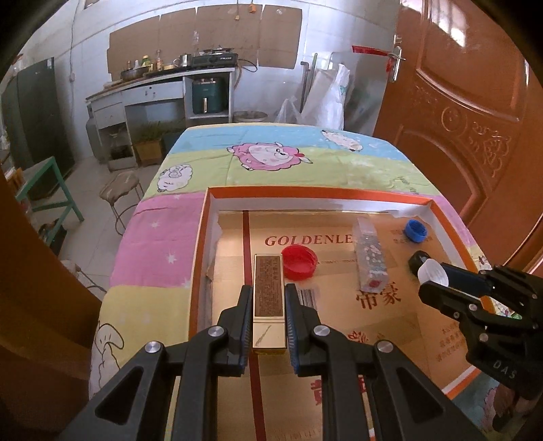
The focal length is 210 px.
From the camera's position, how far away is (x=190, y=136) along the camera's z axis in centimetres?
37.2

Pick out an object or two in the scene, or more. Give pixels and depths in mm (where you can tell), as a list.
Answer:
- brown wooden door (454, 112)
- red cap (299, 261): 170 mm
- gold rectangular box (268, 288): 115 mm
- blue cap (416, 230): 212 mm
- stool (119, 189): 831 mm
- cartoon sheep cloth (268, 156): 316 mm

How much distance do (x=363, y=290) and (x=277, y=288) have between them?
0.288 ft

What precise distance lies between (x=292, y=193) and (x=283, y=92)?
1.823 metres

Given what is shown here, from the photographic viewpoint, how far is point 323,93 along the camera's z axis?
1063 mm

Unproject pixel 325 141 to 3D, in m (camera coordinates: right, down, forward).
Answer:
(0.114, -0.195, 0.385)

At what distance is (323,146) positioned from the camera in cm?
36.6

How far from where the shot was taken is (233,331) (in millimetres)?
81

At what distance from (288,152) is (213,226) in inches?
8.19

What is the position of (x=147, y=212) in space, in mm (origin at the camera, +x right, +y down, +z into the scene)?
(-142, -29, 211)

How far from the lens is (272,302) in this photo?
11.0 cm

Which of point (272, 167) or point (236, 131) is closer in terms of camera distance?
point (272, 167)

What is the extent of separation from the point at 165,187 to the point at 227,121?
54.63 inches

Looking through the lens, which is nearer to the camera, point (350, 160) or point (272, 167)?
point (272, 167)

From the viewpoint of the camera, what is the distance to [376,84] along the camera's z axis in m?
0.978

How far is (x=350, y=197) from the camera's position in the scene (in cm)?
22.0

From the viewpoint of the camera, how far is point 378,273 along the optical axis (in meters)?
0.150

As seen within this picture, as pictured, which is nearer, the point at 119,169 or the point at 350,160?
the point at 350,160
